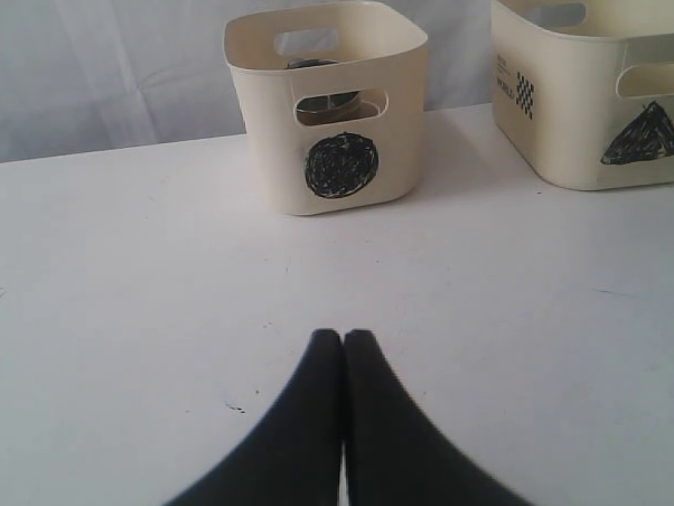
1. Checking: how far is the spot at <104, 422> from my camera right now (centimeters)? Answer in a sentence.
In this image, the depth of the spot at <104, 422> is roughly 34.3cm.
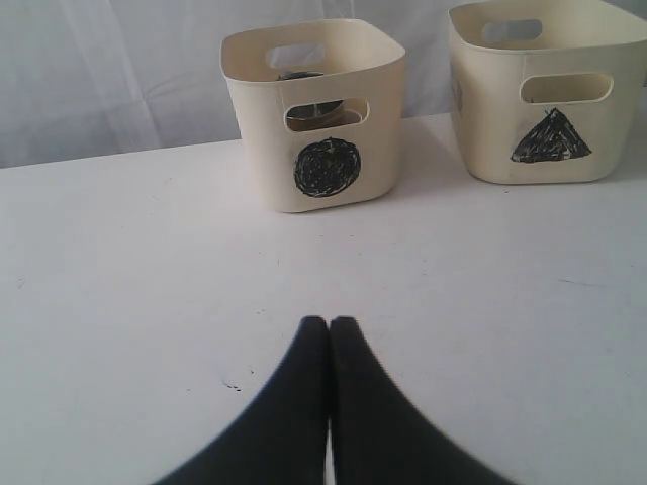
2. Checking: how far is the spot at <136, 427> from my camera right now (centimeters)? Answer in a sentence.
In this image, the depth of the spot at <136, 427> is roughly 31.6cm.
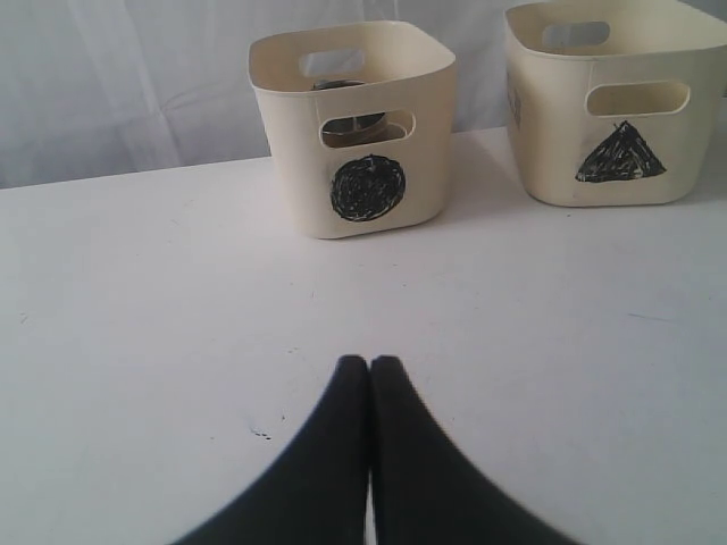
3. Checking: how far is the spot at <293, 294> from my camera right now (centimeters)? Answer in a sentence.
In this image, the depth of the spot at <293, 294> is roughly 45.9cm.
